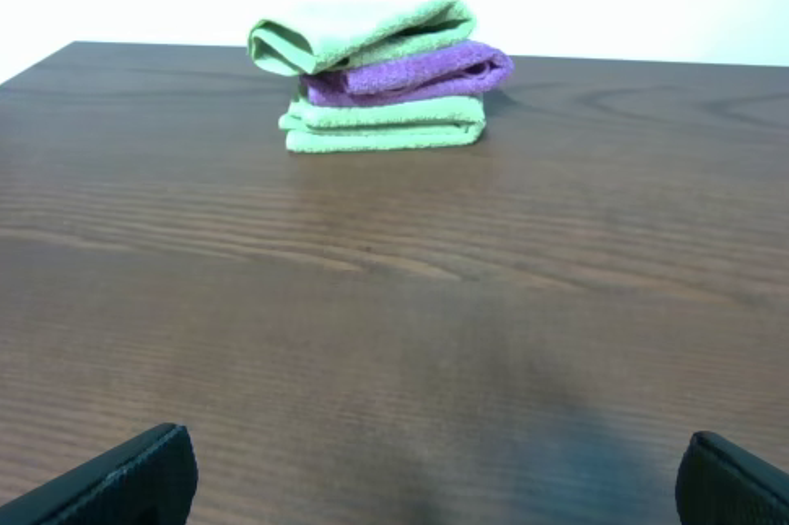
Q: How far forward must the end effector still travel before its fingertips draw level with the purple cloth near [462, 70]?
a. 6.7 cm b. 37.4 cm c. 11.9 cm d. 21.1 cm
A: b.
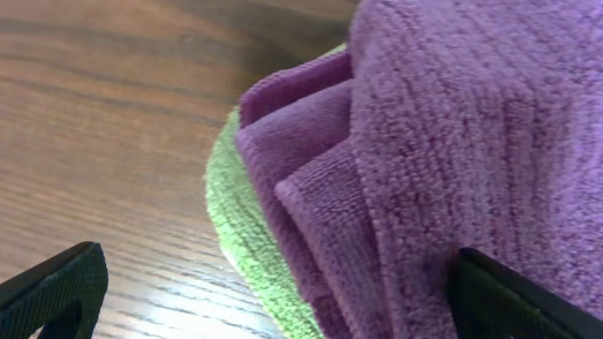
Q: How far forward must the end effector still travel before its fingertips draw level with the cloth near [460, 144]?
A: 1.3 cm
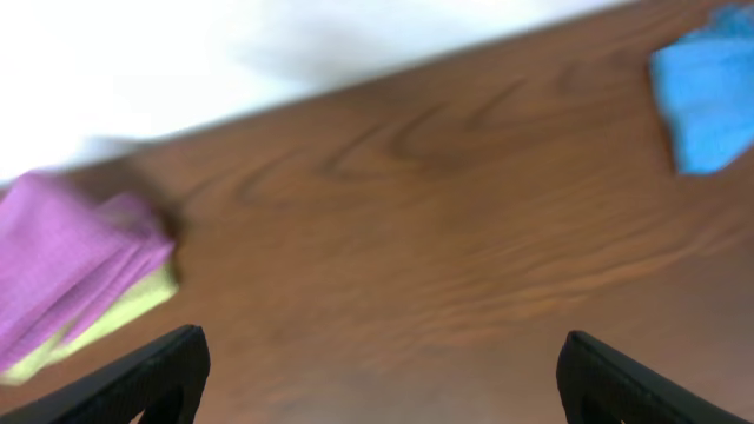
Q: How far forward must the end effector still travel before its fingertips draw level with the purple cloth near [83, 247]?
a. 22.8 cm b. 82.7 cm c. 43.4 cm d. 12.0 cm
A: a.
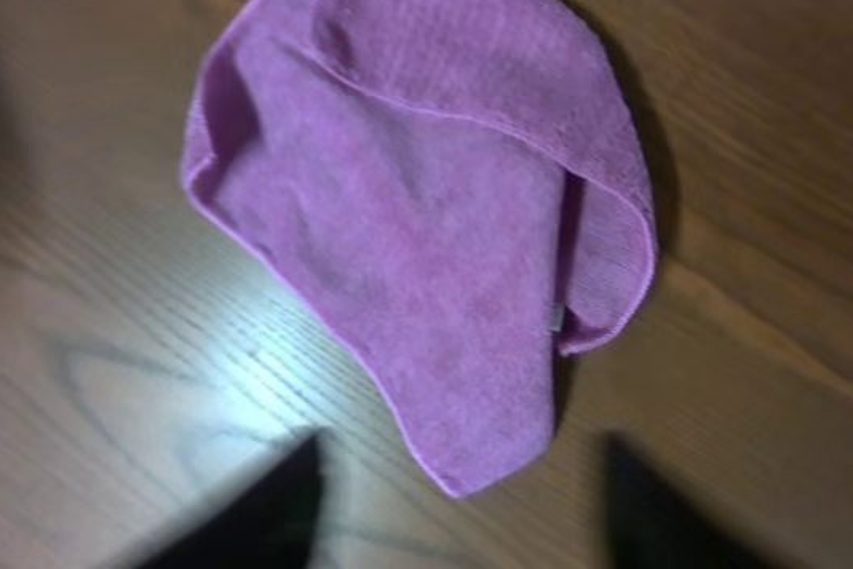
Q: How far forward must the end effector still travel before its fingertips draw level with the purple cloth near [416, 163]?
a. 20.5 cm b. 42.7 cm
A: a.
